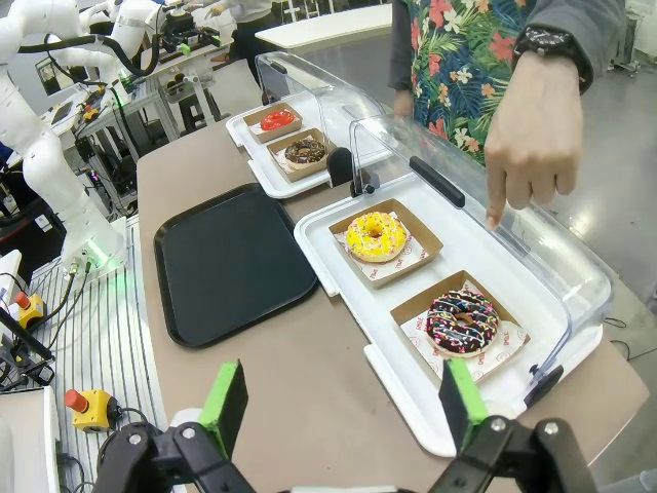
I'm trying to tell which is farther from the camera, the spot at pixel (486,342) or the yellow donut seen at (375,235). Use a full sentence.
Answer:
Of the spot at pixel (486,342) and the yellow donut seen at (375,235), the more distant from the viewpoint is the yellow donut seen at (375,235).
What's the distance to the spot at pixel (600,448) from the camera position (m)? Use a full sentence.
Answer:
The camera is separated from the spot at pixel (600,448) by 0.317 meters.
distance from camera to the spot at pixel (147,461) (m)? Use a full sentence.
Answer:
In this image, the depth of the spot at pixel (147,461) is roughly 0.082 meters.
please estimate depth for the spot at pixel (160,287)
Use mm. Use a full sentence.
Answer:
The distance from the camera to the spot at pixel (160,287) is 614 millimeters.
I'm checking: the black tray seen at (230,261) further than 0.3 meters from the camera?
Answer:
Yep.
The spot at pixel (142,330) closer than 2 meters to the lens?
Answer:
Yep.
